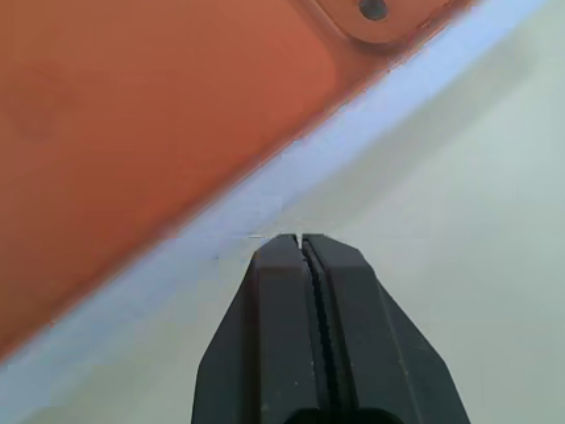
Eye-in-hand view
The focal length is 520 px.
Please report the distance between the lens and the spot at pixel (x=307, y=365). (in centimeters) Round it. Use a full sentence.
The camera is separated from the spot at pixel (x=307, y=365) by 6 cm.
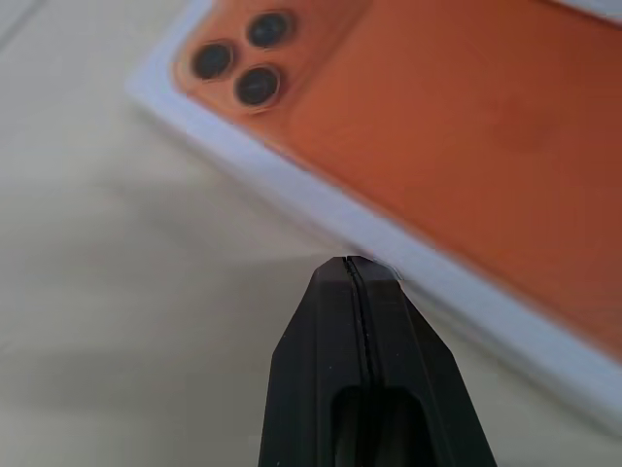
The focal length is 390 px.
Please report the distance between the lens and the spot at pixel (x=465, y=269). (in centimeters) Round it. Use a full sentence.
The camera is separated from the spot at pixel (x=465, y=269) by 8 cm.
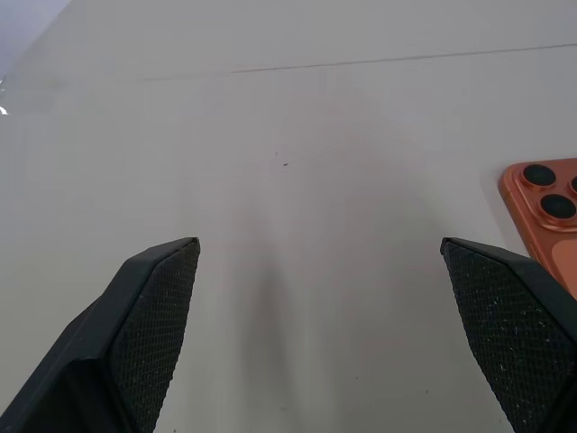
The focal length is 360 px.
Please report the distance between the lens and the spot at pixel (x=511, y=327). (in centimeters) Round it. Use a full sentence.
The camera is separated from the spot at pixel (x=511, y=327) by 7 cm.
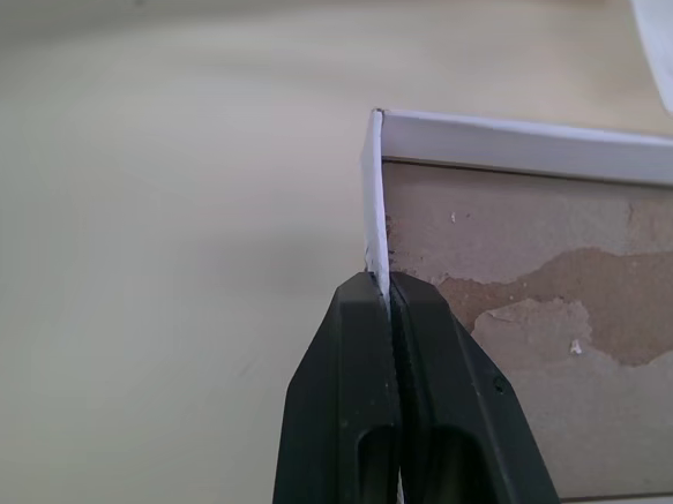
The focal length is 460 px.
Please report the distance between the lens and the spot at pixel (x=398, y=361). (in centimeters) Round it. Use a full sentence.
The camera is separated from the spot at pixel (x=398, y=361) by 7 cm.
